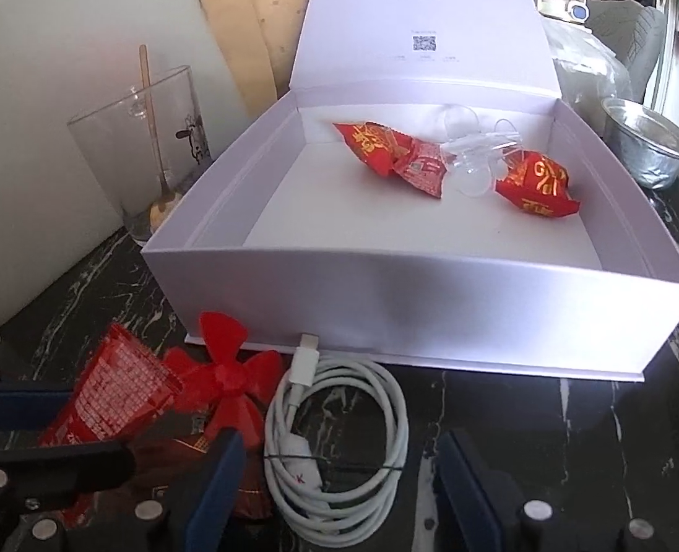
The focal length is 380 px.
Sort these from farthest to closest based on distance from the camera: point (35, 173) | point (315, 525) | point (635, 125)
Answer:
point (635, 125) → point (35, 173) → point (315, 525)

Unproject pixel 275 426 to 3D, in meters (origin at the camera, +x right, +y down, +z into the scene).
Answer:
(-0.024, 0.055, 0.132)

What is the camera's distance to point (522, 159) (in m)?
0.215

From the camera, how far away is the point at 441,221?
0.721ft

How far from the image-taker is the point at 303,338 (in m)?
0.153

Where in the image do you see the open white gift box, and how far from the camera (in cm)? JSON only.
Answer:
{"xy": [406, 302], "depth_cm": 13.0}

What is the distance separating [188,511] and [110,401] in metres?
0.055

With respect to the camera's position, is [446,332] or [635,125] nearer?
[446,332]

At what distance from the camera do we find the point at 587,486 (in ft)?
0.337

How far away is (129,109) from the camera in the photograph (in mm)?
170

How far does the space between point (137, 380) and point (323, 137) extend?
26.7 centimetres

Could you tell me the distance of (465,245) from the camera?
202 millimetres

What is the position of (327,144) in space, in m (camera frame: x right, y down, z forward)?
(-0.010, -0.116, 0.320)

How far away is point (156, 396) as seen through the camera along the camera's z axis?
0.345ft

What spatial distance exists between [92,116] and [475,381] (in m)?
0.232

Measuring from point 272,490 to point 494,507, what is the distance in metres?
0.078

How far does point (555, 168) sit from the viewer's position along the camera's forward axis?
202 mm

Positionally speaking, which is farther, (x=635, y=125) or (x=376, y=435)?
(x=635, y=125)
